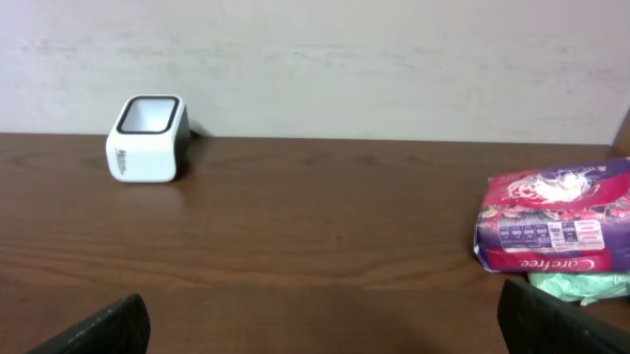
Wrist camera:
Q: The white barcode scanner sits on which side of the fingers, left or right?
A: left
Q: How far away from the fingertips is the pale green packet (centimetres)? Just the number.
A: 30.7
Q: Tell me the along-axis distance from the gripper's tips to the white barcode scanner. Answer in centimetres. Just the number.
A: 34.8
